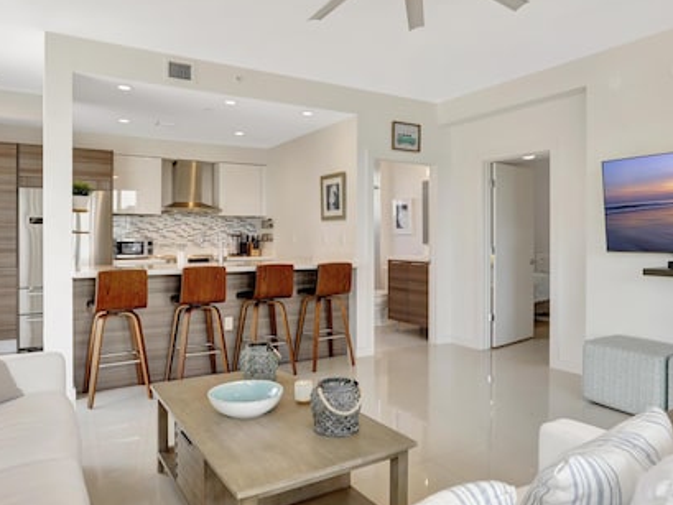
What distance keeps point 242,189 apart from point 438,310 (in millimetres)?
3261

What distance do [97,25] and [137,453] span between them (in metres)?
2.79

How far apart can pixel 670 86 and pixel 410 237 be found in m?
4.18

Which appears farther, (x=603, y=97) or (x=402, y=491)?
(x=603, y=97)

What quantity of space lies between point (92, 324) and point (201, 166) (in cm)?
331

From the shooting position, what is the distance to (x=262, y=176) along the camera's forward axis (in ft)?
24.1

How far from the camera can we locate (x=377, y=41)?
372cm

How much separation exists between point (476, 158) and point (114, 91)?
3.52 meters

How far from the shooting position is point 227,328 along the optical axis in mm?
4586

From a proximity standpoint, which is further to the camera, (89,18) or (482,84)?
(482,84)

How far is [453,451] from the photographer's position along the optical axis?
2.82 metres

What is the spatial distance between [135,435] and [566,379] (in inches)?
131

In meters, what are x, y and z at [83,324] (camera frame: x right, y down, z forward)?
(-1.96, 0.56, 4.06)

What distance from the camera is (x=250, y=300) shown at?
4474 mm

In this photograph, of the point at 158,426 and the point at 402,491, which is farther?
the point at 158,426

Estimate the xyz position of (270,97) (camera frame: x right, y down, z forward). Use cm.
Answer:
(-58, -139, 454)

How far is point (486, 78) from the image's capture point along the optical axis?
15.1 ft

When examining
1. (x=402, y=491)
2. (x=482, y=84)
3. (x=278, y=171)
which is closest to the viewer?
(x=402, y=491)

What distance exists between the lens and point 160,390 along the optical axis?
2.46m

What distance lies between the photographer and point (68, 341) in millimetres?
3752

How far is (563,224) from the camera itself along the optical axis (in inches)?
176

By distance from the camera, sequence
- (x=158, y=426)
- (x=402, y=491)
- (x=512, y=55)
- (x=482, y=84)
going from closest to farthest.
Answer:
(x=402, y=491), (x=158, y=426), (x=512, y=55), (x=482, y=84)

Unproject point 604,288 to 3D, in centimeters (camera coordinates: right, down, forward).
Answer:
(212, 28, 392)
